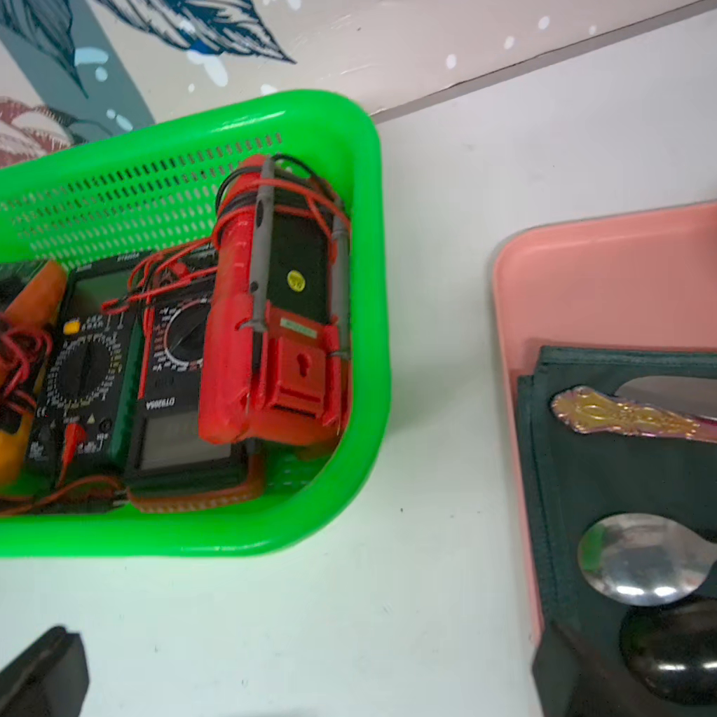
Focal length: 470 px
- how far do I still have to push forward to be even with the pink tray at <651, 254>
(in centimetres)
= 23.1
- how much do we translate the arm in the plane perpendicular to the gripper's axis to target the pink tray at <651, 254>
(in centimetres)
= 21.0 right / 2.3 up
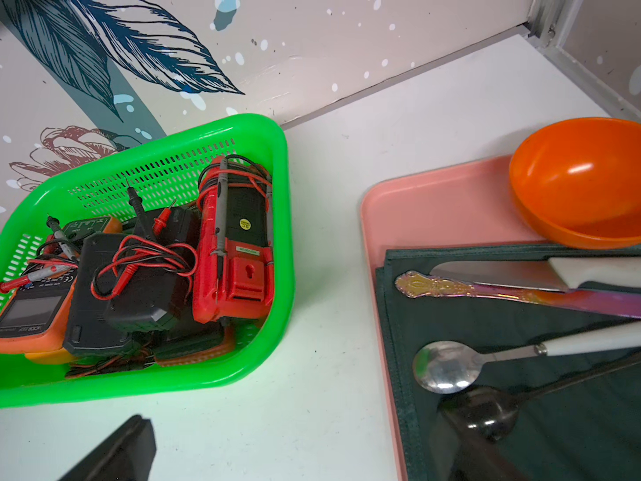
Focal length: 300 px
- how far do I still have to push forward to be even with the pink tray at <438, 205>
(in centimetres)
= 24.8
- how much do we translate the arm in the plane perpendicular to the gripper's axis to target the orange bowl at <606, 183>
(in centimetres)
= 26.1 right / 3.2 up
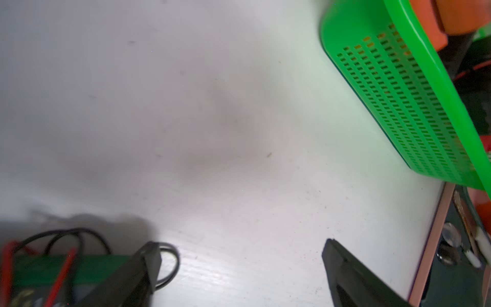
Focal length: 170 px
- how much do we translate the arm in the plane perpendicular to the gripper's axis to target the multimeter at <40, 276>
(in centimetres)
= 11.9 left / 2.0 down
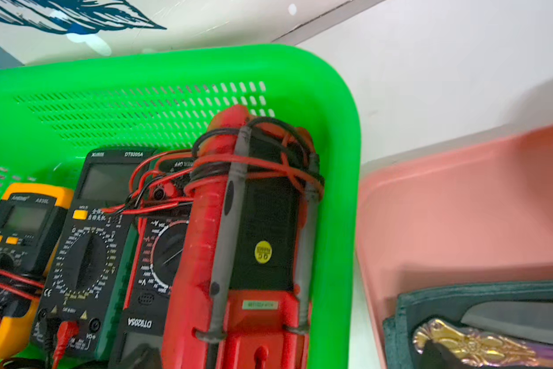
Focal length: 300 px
- how much do we translate the arm in the plane perpendicular to the gripper's axis to target the basket at <339, 182>
(in centimetres)
= 2.5 right / 2.2 up
